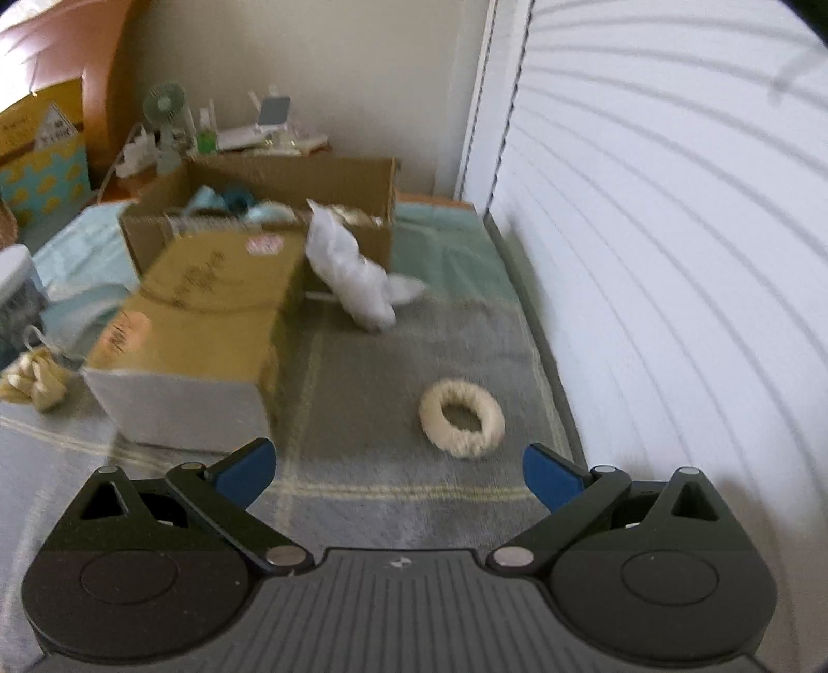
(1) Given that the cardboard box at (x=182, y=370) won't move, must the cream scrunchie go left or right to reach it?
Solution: Left
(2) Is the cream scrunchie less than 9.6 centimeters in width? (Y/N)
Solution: Y
